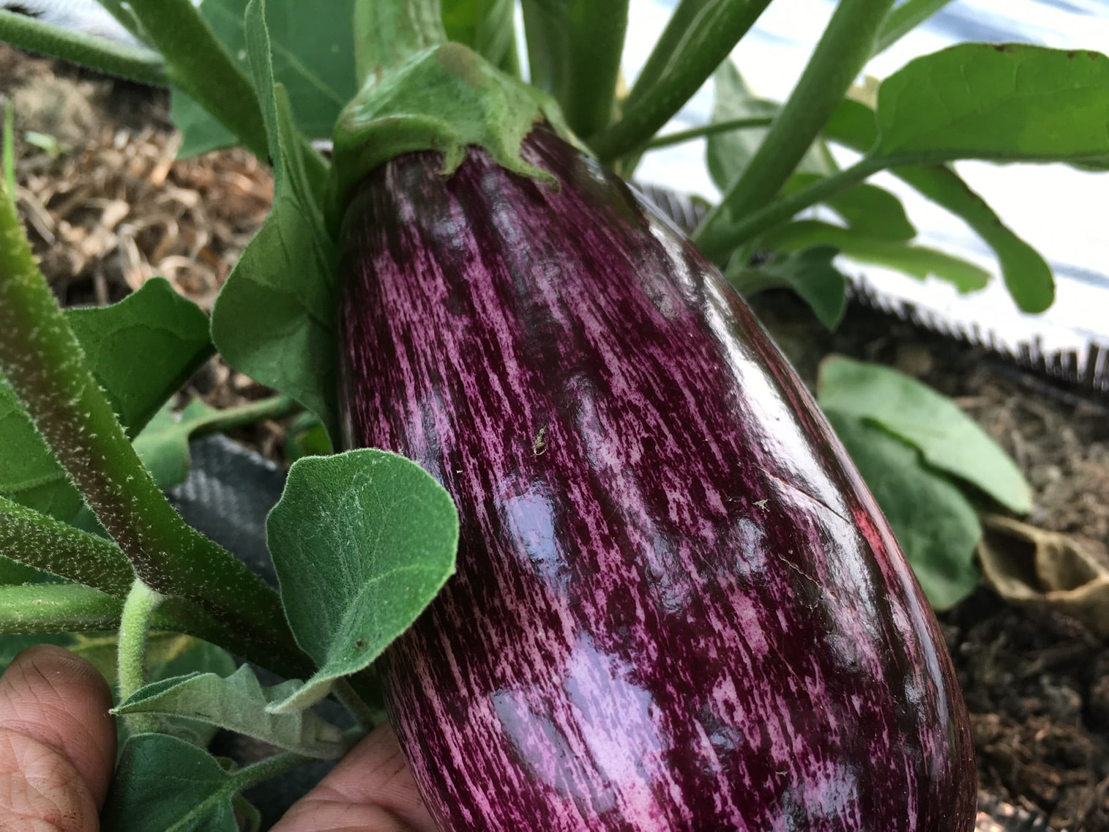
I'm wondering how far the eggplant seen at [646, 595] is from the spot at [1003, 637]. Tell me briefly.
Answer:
Estimated: 0.187 m.
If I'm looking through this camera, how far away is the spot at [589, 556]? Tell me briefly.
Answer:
Roughly 0.252 m from the viewpoint.
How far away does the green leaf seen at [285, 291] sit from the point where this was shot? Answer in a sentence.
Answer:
Its depth is about 0.291 m.
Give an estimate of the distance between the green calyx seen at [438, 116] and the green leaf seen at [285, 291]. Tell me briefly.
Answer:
Somewhere around 0.041 m.
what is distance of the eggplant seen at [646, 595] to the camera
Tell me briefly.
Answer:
Close to 0.250 m.
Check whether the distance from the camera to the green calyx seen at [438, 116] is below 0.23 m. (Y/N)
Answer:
N
